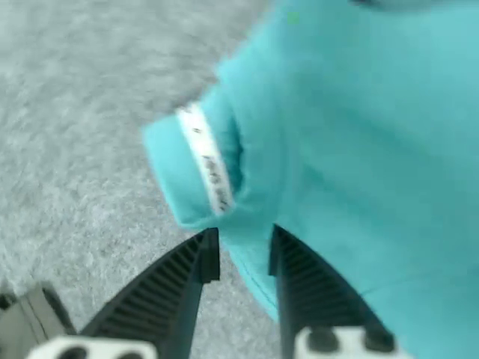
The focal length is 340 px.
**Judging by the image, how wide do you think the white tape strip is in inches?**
0.5 inches.

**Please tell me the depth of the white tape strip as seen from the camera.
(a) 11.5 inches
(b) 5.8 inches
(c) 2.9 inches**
b

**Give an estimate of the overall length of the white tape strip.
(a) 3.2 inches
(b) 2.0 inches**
b

